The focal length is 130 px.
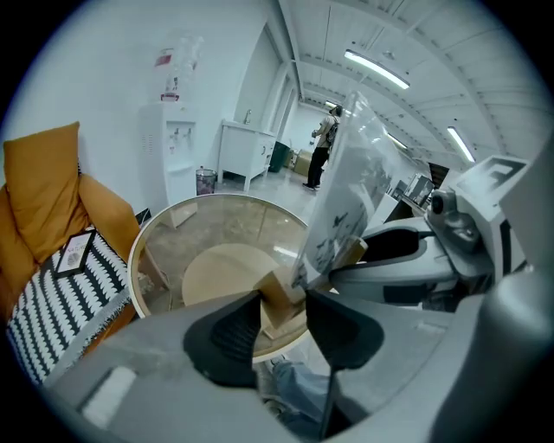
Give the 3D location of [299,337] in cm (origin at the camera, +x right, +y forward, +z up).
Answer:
(3.9, 20.1, -21.8)

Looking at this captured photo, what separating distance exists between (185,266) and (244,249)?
28.1cm

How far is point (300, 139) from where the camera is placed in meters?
4.166

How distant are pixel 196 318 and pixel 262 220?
1.923ft

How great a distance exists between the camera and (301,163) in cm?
304.9

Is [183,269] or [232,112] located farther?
[232,112]

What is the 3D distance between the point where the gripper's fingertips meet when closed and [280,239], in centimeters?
49.0

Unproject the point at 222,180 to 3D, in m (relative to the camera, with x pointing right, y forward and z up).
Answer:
(-0.759, 1.645, 0.595)

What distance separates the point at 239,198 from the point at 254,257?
28.8 cm

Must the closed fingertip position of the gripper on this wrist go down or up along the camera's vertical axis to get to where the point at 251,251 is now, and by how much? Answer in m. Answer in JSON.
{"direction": "down", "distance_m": 0.084}

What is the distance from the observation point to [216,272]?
500 mm

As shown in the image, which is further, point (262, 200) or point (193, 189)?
point (193, 189)

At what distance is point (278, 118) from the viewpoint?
2896 millimetres

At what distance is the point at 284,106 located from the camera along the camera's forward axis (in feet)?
8.968

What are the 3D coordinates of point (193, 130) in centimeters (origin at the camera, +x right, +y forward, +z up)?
(-53.7, 63.0, 59.3)

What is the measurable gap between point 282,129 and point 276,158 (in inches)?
70.78

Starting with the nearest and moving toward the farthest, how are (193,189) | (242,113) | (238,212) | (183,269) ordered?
(183,269), (238,212), (193,189), (242,113)

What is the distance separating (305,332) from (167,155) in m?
0.965

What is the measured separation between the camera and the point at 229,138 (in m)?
1.283

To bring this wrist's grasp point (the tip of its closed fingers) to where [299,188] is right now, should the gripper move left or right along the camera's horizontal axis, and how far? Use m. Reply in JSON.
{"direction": "right", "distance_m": 0.350}

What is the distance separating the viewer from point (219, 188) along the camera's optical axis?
1.451 metres

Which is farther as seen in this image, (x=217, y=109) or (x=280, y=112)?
(x=280, y=112)

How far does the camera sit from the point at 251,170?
1498 millimetres

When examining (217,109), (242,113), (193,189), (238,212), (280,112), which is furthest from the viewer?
(280,112)

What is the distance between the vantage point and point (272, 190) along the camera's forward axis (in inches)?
71.36

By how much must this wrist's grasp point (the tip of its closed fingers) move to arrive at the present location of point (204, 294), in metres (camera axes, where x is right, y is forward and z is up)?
(-0.284, 0.304, -0.211)

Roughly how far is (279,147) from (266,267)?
225.5 centimetres
